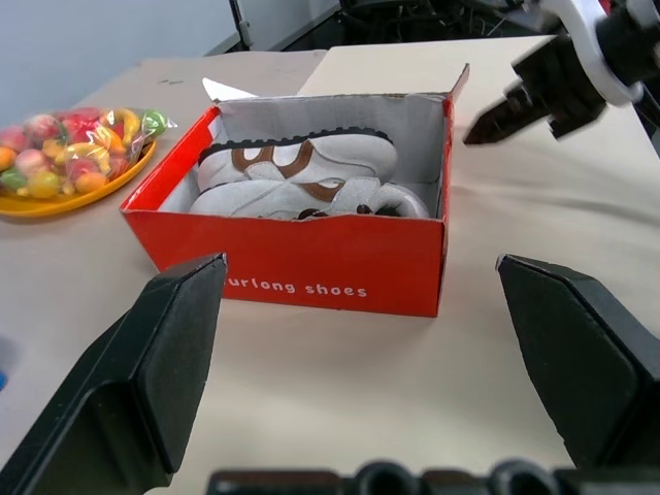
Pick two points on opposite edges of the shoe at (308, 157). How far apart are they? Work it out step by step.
Real size: about 15.2 cm
Opposite edges: (199, 162), (396, 153)
Apparent size = sqrt((396 - 199)^2 + (162 - 153)^2) = 197 px
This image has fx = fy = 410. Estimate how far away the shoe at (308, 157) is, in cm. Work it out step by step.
Depth = focal length * real size / apparent size = 410 * 15.2 / 197 = 31.6 cm
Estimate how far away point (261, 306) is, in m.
0.282
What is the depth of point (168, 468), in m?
0.069
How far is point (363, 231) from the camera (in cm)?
21.3
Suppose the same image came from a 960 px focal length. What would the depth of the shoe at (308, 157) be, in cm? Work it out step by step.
Depth = focal length * real size / apparent size = 960 * 15.2 / 197 = 74.1 cm
